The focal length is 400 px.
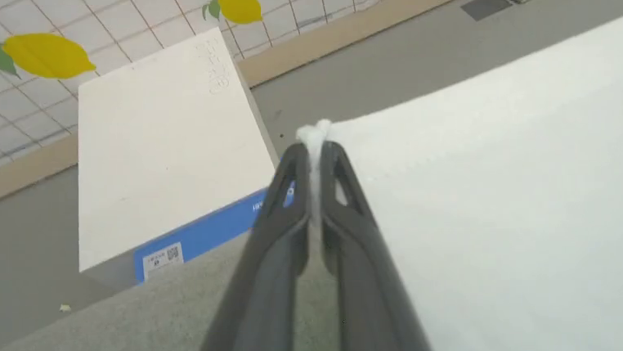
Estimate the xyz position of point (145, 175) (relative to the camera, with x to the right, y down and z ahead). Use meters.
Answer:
(-0.190, 0.000, 0.456)

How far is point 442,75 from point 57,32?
0.551 m

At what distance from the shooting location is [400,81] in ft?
2.096

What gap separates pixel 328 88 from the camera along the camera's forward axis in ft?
2.173

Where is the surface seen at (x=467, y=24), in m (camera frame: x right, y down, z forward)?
(0.264, -0.256, 0.667)

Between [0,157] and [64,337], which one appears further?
[0,157]

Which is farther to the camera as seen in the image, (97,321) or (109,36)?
(109,36)

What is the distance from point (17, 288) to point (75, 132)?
0.244 m

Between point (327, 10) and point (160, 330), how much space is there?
564 millimetres

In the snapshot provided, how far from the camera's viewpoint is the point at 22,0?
43.7 centimetres

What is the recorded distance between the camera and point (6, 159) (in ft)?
2.002

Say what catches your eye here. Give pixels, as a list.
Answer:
- garment (594, 216)

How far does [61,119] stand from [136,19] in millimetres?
206

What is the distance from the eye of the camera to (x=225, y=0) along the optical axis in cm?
53.6

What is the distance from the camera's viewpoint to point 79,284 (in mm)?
572

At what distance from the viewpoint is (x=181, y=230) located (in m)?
0.418

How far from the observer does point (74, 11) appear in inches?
18.54
